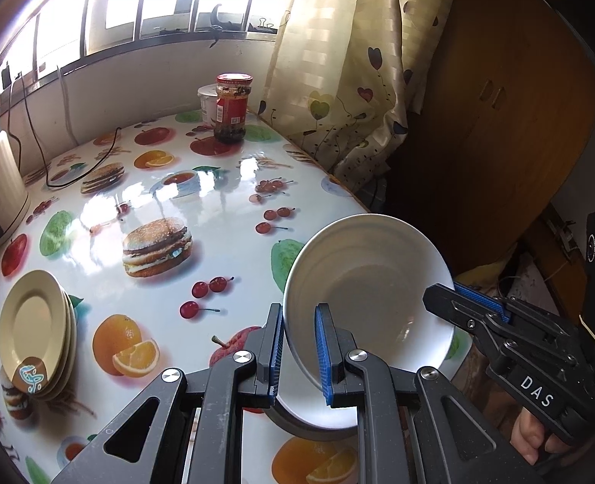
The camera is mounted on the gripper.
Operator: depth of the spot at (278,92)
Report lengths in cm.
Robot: Depth: 51.2 centimeters.
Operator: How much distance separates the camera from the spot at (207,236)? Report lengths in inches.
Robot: Around 10.8 inches.
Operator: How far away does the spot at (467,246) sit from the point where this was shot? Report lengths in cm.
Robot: I'd estimate 79.0 centimeters.
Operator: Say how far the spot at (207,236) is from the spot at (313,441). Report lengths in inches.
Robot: Best guess: 10.1 inches.
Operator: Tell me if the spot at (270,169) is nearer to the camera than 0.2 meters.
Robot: no
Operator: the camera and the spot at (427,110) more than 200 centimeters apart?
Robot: no
